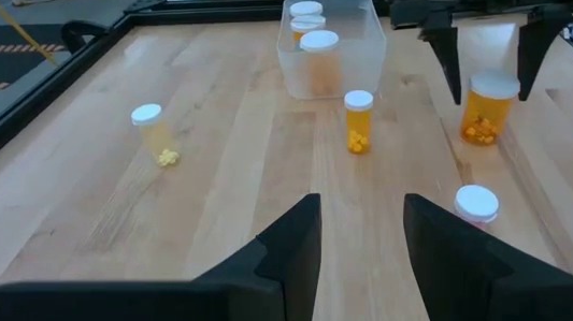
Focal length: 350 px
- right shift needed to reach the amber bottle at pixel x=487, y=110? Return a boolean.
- True
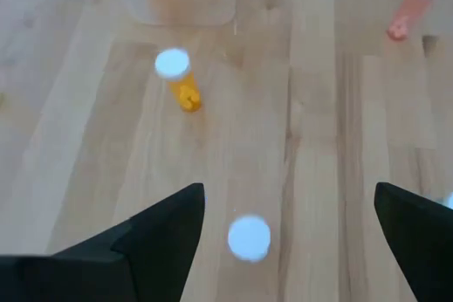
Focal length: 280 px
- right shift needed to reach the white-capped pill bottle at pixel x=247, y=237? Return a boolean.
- False
